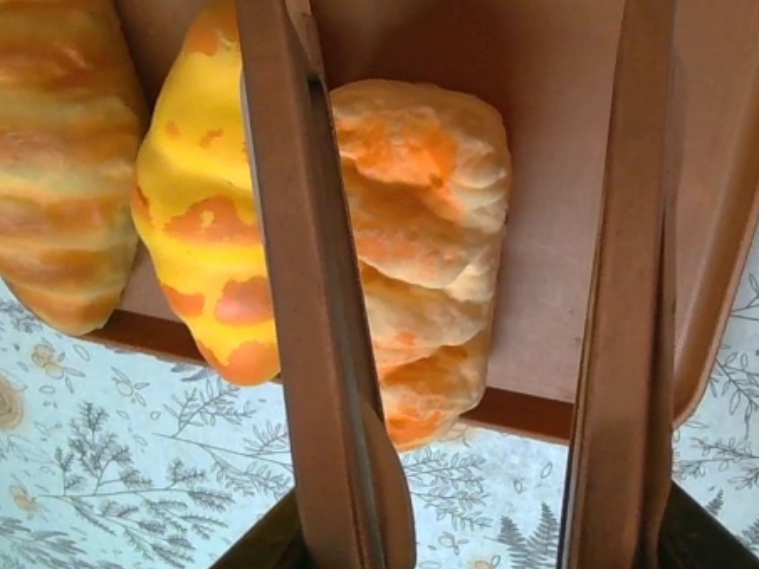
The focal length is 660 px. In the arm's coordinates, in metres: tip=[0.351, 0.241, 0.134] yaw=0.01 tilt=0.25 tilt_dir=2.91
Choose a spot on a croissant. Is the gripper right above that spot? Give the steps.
Croissant: pixel (37, 113)
Where the gripper would land: (570, 223)
Error right in the picture ≈ -0.148 m
Error up in the picture ≈ 0.038 m
Picture right, in the arm's axes = (cos(yaw), sin(yaw)) = (cos(0.01), sin(0.01)) = (1.000, 0.010)
Picture up, in the arm's axes = (-sin(yaw), cos(yaw)) = (-0.010, 1.000)
Move = error right * picture right + error up * picture up = -0.148 * (1.000, 0.010) + 0.038 * (-0.010, 1.000) = (-0.148, 0.037) m
Target = tip + move = (0.351, 0.241) + (-0.148, 0.037) = (0.203, 0.278) m
Distance to move = sqrt((-0.148)^2 + 0.037^2) = 0.153 m
Lined up (within 0.02 m)? 0.153 >= 0.02, so no
